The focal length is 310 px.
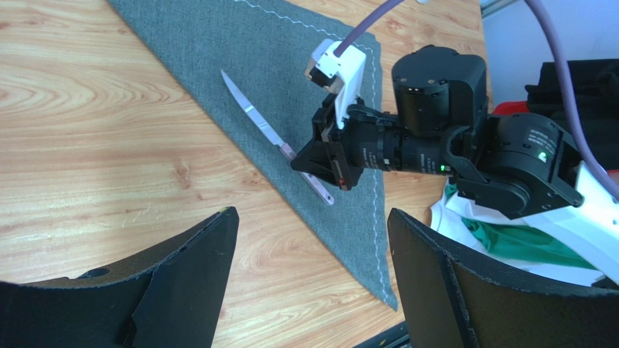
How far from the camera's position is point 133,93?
0.346 m

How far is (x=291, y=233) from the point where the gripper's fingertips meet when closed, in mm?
300

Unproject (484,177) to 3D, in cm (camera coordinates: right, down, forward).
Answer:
(14.1, 0.1, 25.7)

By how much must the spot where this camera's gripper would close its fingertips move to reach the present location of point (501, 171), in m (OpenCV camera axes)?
(0.151, -0.023, 0.102)

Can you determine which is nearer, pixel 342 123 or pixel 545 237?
pixel 342 123

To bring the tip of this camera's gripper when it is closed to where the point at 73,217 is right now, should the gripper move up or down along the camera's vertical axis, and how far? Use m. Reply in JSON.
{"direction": "down", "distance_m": 0.021}

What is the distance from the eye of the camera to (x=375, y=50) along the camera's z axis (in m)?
0.566

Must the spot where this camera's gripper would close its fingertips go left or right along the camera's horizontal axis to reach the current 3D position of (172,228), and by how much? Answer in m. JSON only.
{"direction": "left", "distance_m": 0.160}

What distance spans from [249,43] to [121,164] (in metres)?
0.229

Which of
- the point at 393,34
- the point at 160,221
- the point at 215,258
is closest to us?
the point at 215,258

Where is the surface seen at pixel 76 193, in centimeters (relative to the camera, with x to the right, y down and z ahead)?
(-23.7, 1.6, 30.9)

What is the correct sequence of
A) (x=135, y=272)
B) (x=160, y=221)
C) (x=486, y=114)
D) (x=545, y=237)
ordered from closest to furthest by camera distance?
(x=135, y=272) → (x=486, y=114) → (x=160, y=221) → (x=545, y=237)

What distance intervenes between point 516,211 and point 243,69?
35.4cm

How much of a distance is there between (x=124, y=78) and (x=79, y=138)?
0.080 m

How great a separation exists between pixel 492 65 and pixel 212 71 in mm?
759

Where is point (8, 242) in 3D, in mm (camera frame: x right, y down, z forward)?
(-274, 59, 279)

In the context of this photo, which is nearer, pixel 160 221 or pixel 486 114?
pixel 486 114

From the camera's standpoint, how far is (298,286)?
1.445 feet

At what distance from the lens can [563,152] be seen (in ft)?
0.851

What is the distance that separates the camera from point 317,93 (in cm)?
48.9

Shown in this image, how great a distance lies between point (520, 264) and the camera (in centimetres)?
60.5

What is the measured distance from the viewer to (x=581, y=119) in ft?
1.600

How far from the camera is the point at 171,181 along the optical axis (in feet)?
1.181

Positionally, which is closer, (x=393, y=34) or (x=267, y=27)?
(x=267, y=27)

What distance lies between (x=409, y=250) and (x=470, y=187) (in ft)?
0.583

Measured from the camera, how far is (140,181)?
34.2 cm

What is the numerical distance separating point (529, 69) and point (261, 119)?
0.725m
